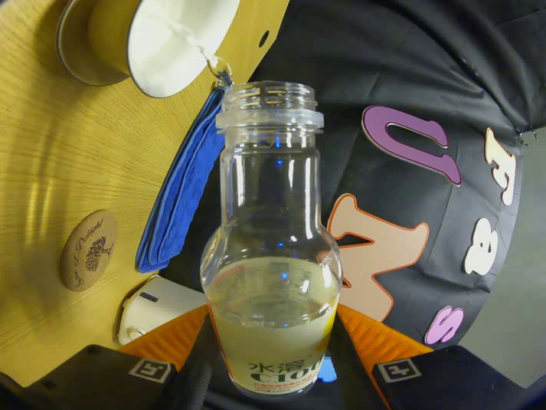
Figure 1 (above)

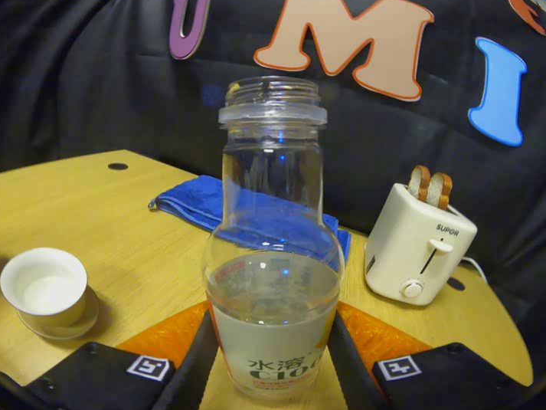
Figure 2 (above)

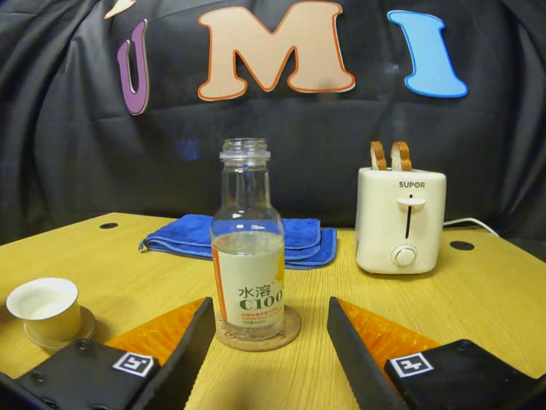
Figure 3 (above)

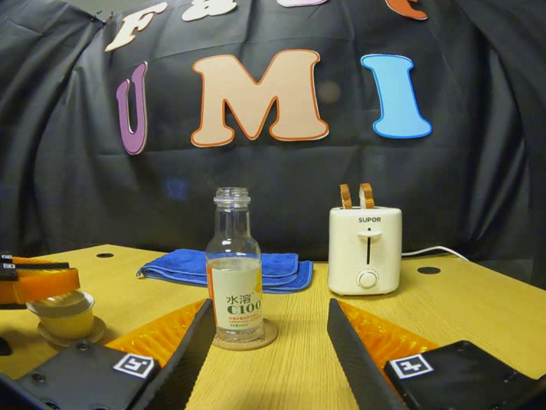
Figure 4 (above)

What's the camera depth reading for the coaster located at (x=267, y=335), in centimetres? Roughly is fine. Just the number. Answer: 25
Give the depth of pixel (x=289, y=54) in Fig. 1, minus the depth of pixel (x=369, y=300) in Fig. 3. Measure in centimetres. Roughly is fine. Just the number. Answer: 33
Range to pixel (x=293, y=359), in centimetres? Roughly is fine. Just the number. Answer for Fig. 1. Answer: 9
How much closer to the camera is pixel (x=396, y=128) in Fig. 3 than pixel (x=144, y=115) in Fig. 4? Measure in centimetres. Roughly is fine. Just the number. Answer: 18
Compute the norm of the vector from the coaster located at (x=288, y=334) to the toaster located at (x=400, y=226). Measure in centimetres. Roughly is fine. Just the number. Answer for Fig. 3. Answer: 20
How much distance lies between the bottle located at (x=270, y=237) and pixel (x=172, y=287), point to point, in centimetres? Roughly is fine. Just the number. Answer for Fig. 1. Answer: 44
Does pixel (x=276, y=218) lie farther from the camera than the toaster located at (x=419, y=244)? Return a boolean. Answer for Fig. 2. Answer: false
